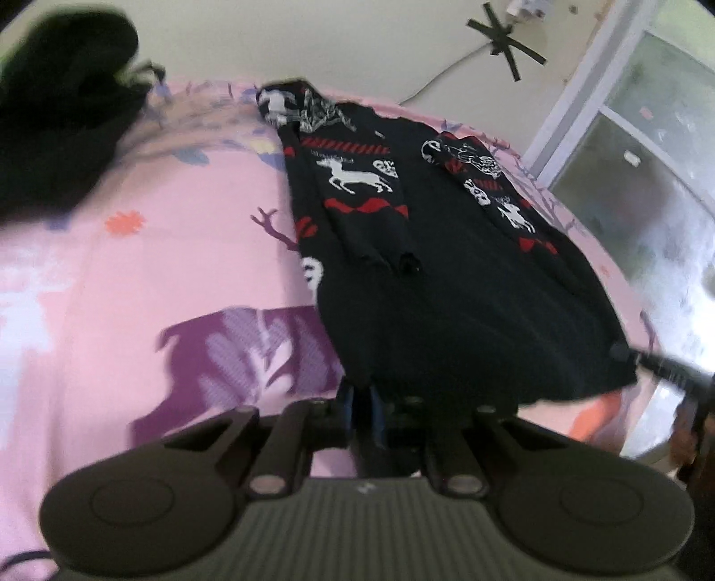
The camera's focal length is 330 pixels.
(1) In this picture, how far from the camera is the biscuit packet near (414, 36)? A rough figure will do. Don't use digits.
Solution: Biscuit packet not found.
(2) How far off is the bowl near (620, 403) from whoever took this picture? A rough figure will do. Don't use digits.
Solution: Not in this picture.
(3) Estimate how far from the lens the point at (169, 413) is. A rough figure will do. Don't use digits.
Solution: Thirteen centimetres.
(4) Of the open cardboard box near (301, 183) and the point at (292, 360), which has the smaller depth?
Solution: Not in view.
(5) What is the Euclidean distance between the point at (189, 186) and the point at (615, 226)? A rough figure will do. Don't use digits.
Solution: Seventy-nine centimetres.
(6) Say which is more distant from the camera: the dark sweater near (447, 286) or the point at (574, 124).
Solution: The point at (574, 124).
